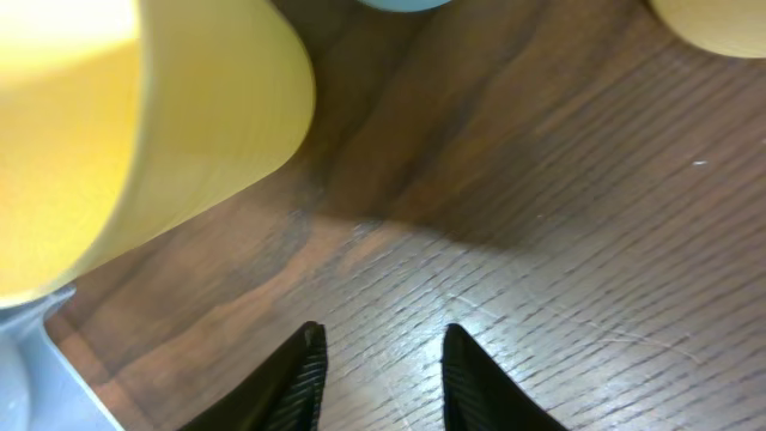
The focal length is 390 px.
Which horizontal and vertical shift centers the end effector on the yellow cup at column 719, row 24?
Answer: right 0.088 m and up 0.074 m
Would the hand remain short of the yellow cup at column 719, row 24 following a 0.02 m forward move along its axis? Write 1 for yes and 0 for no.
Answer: 1
